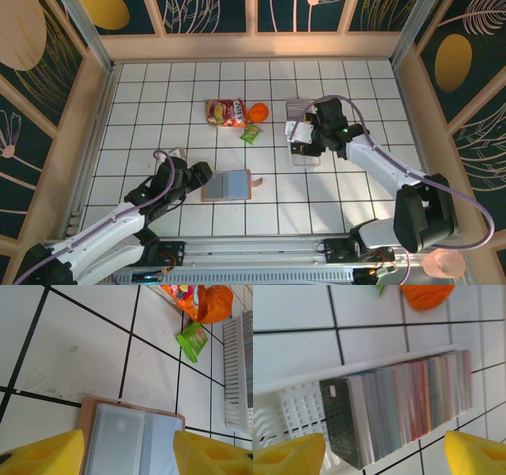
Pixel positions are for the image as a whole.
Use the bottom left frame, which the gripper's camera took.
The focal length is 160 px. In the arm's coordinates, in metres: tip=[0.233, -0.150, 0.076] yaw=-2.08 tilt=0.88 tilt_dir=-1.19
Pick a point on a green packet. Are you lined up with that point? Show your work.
Green packet: at (193, 340)
Going straight down, the gripper lands at: (86, 428)
Offset right in the picture ≈ 0.171 m
Offset up in the picture ≈ 0.126 m
Picture right, in the arm's axes = (cos(yaw), sin(yaw)) = (cos(-2.08), sin(-2.08)) = (-0.487, -0.873)
Picture up, in the arm's axes = (-sin(yaw), cos(yaw)) = (0.873, -0.487)
Move = offset right × picture right + offset up × picture up = 0.171 × (-0.487, -0.873) + 0.126 × (0.873, -0.487) = (0.027, -0.211) m
New position = tip + move = (0.233, -0.150) + (0.027, -0.211) = (0.260, -0.361) m
Length of the move = √(0.027² + (-0.211)²) = 0.213 m
Lined up (within 0.02 m)? 0.213 ≥ 0.02, so no
